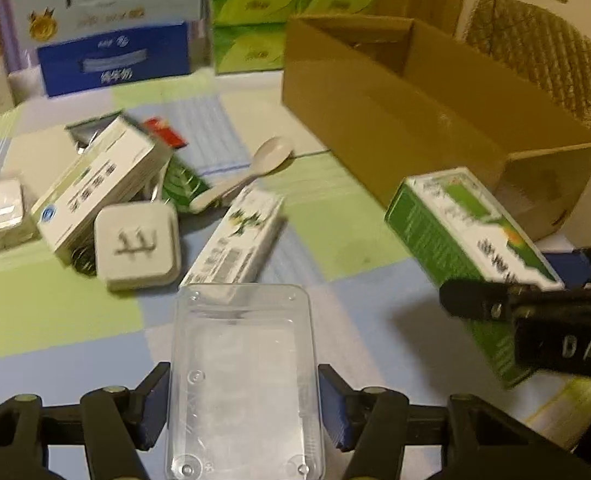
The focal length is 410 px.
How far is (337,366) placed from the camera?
270 millimetres

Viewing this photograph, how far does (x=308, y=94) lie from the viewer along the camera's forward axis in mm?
466

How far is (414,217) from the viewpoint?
20.4 cm

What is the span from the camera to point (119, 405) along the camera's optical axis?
0.306 feet

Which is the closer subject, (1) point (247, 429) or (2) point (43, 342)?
(1) point (247, 429)

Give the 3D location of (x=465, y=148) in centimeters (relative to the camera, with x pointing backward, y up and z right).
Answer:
(-28.1, 7.0, 12.8)

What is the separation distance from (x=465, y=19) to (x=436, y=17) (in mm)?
89

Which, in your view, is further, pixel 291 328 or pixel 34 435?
pixel 291 328

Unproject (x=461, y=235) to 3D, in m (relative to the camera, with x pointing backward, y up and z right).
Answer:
(-0.186, 0.003, 0.081)

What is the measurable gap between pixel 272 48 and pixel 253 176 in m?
0.296

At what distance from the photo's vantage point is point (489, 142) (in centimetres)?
25.9

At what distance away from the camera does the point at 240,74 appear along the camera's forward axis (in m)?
0.600

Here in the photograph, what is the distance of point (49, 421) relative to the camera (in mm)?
79

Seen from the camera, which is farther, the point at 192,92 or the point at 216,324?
the point at 192,92

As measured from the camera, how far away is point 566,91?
0.688 meters

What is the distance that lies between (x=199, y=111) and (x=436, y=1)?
78.8cm

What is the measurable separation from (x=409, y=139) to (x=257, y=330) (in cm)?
25.3
